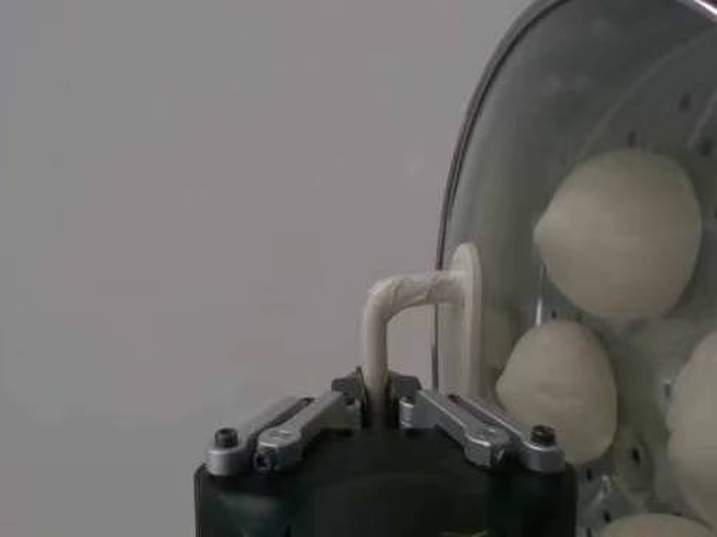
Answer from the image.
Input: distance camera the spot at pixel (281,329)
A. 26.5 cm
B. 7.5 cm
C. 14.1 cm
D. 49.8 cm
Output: D
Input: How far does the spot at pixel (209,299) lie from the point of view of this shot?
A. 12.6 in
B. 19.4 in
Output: B
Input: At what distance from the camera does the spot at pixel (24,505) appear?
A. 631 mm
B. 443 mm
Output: B
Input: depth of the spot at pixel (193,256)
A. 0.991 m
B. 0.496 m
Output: B
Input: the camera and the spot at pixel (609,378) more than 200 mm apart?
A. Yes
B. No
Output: A
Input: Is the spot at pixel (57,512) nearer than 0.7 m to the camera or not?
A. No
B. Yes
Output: B
